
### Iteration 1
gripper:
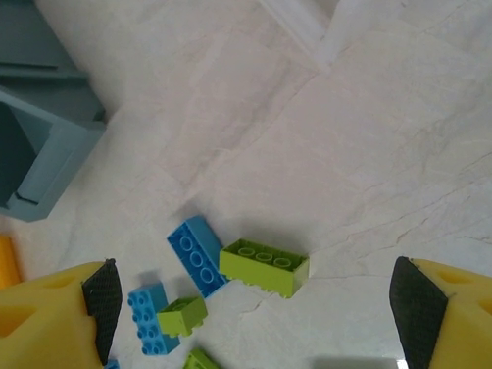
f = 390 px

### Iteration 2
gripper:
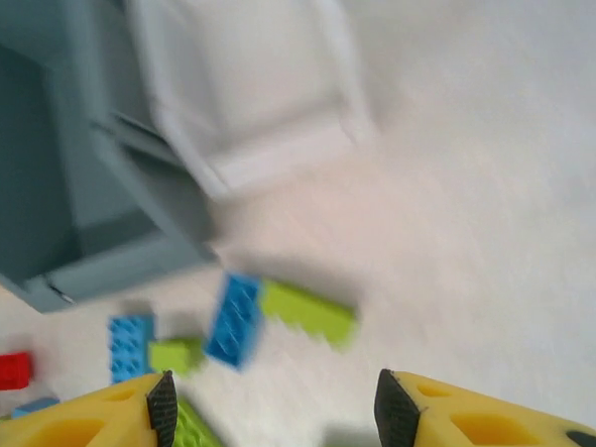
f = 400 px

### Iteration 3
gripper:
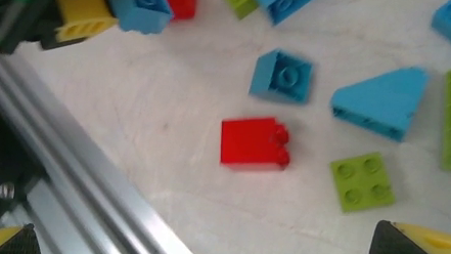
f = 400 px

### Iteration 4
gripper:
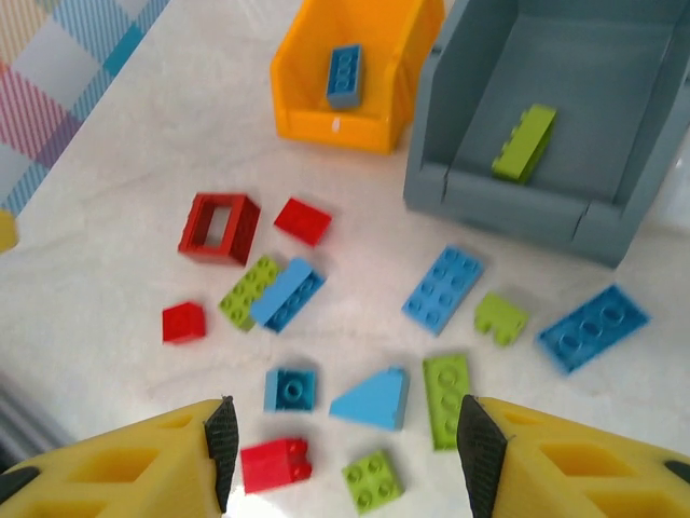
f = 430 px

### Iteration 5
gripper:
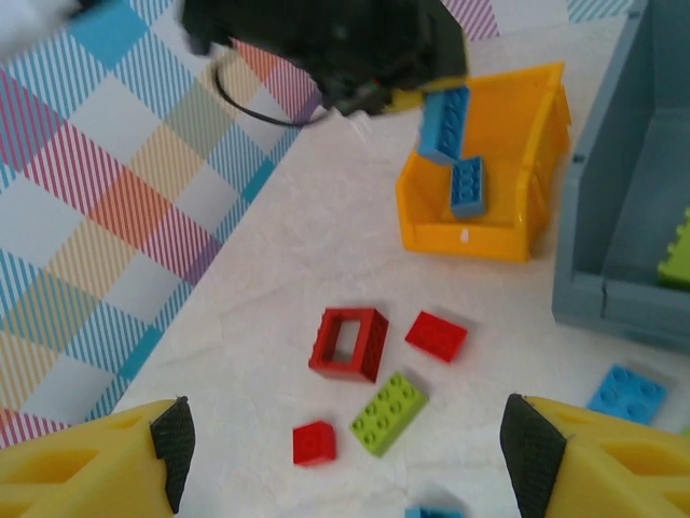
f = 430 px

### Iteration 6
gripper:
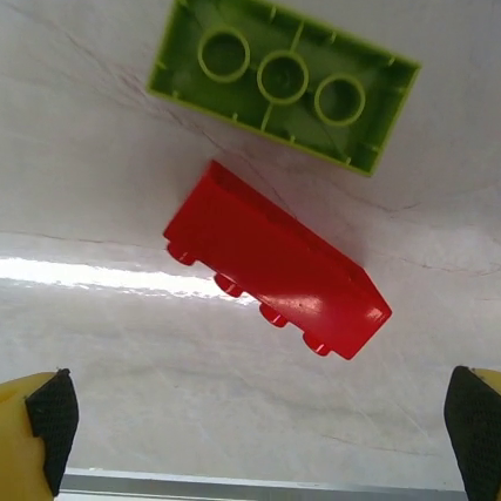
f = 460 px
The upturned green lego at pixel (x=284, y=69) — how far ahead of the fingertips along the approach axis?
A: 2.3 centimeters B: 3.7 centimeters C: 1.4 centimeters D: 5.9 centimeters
D: 5.9 centimeters

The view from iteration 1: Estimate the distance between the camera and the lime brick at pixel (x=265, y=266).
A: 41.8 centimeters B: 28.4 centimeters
B: 28.4 centimeters

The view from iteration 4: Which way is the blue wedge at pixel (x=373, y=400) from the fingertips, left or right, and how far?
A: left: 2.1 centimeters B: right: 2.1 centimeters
B: right: 2.1 centimeters

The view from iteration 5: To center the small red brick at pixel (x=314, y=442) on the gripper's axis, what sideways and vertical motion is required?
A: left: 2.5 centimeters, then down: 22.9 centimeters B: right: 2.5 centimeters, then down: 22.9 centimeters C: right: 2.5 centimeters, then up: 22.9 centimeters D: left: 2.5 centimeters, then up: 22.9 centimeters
A: left: 2.5 centimeters, then down: 22.9 centimeters

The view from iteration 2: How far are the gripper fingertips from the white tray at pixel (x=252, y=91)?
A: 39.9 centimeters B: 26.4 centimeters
B: 26.4 centimeters

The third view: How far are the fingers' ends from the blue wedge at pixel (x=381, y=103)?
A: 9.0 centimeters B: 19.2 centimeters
B: 19.2 centimeters

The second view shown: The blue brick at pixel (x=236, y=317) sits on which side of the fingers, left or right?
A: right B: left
B: left

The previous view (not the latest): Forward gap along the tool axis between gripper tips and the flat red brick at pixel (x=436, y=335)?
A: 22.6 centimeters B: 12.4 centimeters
A: 22.6 centimeters

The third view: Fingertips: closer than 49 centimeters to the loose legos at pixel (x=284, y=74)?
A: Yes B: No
A: Yes

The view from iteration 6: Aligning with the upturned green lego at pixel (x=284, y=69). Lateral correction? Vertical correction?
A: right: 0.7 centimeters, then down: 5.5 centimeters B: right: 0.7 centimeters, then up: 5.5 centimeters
B: right: 0.7 centimeters, then up: 5.5 centimeters

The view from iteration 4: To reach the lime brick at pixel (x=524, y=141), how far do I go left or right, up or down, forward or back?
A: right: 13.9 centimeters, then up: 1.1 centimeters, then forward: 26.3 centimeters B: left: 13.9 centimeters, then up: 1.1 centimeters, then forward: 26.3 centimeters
A: right: 13.9 centimeters, then up: 1.1 centimeters, then forward: 26.3 centimeters

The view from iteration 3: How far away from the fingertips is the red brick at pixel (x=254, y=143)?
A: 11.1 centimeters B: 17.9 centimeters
B: 17.9 centimeters

